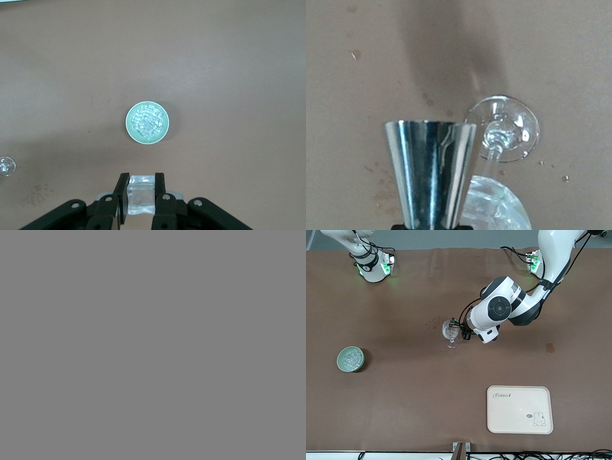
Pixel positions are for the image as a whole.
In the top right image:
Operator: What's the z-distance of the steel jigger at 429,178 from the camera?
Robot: It's about 0.139 m away.
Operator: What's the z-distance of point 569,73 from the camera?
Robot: It's about 0.319 m away.
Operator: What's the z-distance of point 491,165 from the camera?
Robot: It's about 0.377 m away.
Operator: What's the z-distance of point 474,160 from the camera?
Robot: It's about 0.152 m away.
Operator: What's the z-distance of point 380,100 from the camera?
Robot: It's about 0.373 m away.
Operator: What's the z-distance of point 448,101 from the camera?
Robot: It's about 0.357 m away.
